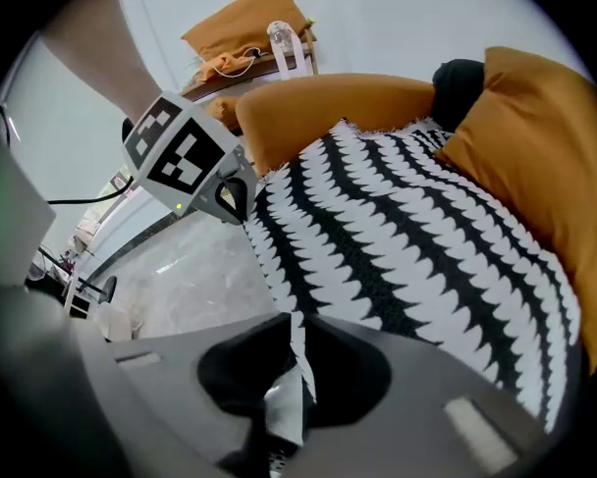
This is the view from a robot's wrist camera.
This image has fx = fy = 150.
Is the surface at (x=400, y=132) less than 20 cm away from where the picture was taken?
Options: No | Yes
No
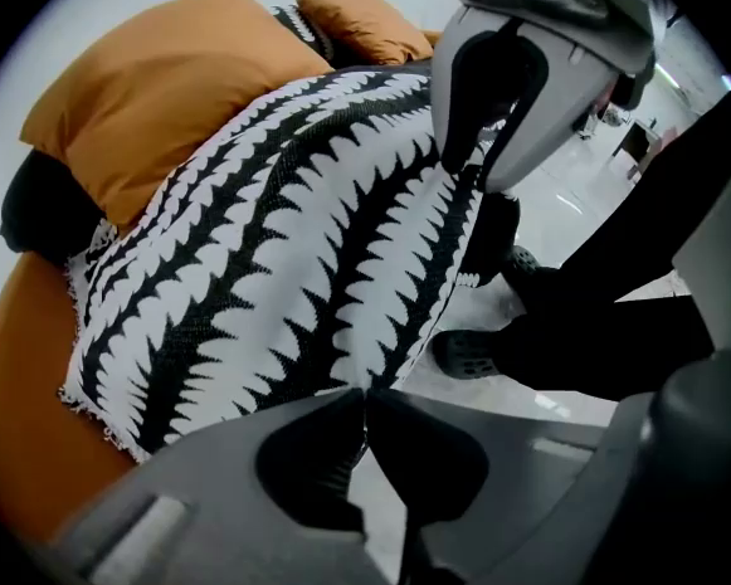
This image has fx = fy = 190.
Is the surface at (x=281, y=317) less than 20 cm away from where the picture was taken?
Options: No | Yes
Yes
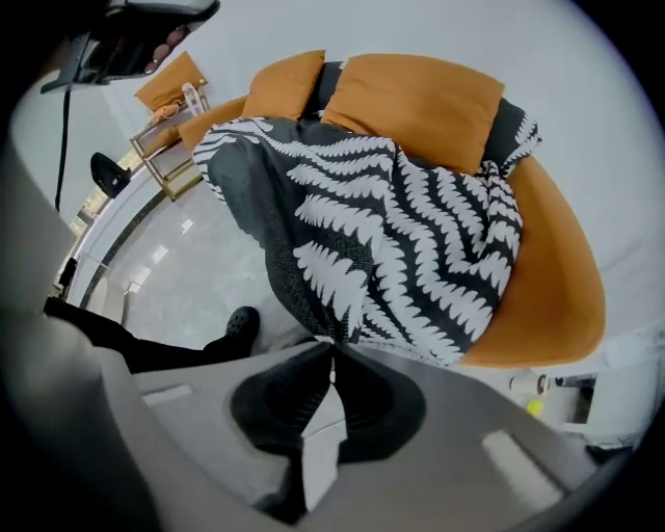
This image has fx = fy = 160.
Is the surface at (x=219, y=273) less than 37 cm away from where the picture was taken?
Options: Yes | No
No
